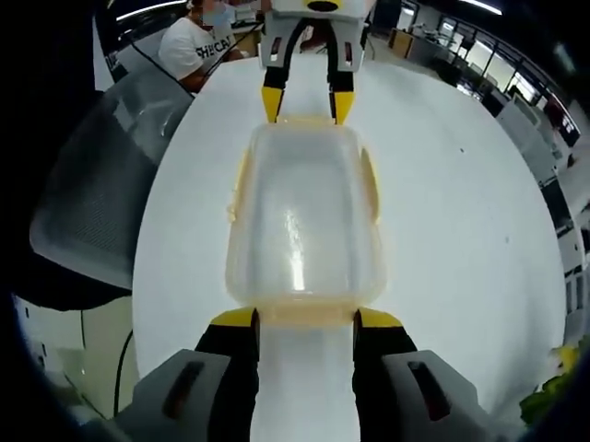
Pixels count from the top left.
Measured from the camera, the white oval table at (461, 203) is 23.7cm away.
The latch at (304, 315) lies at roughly 11.2cm from the camera.
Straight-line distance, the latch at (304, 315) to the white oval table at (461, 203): 29.8cm.
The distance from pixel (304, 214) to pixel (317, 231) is 2.4cm.
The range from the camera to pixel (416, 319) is 16.9cm.
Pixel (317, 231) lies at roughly 19.6cm from the camera.
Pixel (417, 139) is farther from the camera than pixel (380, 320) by 20.8cm.
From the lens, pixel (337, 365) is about 15.2cm away.
